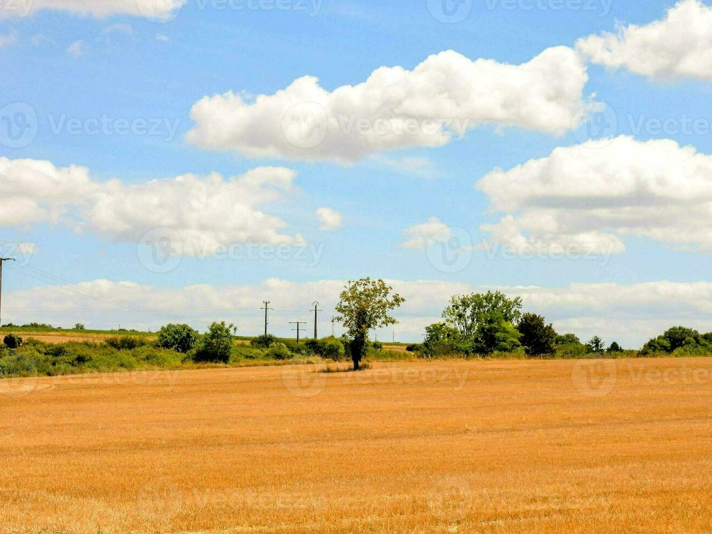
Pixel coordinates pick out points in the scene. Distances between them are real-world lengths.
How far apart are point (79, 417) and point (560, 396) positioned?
30729mm

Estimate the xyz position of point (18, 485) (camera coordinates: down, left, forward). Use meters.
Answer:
(6.22, 9.58, 21.53)

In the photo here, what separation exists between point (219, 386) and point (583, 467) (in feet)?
151

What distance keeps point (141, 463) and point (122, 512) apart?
798 cm

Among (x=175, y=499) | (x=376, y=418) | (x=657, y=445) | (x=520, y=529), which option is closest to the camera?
(x=520, y=529)

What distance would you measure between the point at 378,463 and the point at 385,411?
18.5 m

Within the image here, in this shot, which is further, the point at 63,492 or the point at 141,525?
the point at 63,492

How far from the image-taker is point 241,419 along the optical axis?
133 ft

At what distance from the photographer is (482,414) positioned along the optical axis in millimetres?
41160

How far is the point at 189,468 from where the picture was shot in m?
24.6

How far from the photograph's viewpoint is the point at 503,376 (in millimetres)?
71196

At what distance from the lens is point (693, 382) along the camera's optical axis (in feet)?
196

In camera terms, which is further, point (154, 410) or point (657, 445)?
point (154, 410)

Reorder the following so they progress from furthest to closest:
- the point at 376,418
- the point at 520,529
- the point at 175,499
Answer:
the point at 376,418, the point at 175,499, the point at 520,529

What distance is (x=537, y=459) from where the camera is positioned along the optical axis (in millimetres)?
25990

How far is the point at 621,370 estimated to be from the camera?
72.6m

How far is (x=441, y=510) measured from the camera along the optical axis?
17788 mm

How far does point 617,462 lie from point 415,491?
8131 mm

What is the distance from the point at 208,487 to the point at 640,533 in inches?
453

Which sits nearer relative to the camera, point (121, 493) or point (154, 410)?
point (121, 493)

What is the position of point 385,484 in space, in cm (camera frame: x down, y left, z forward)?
(614, -84, 2153)

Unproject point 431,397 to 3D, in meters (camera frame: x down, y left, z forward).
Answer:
(8.92, -5.17, 52.26)

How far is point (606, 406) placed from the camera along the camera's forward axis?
4436 cm
